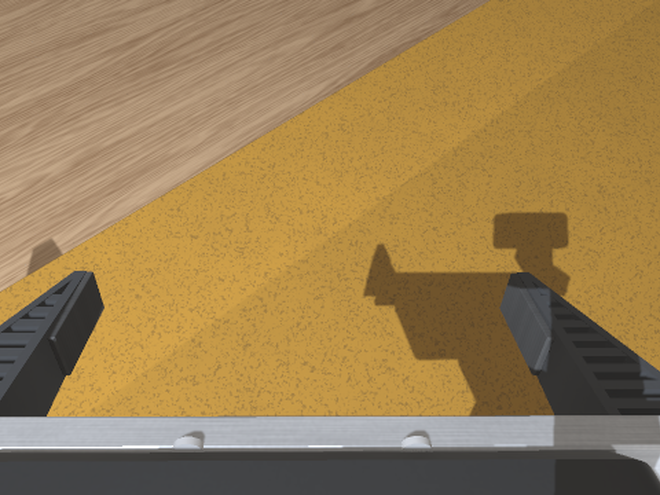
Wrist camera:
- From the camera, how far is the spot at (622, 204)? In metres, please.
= 0.49
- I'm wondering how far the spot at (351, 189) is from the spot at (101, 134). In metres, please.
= 1.09
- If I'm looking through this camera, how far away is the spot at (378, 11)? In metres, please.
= 1.63
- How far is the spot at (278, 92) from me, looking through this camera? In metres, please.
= 1.43
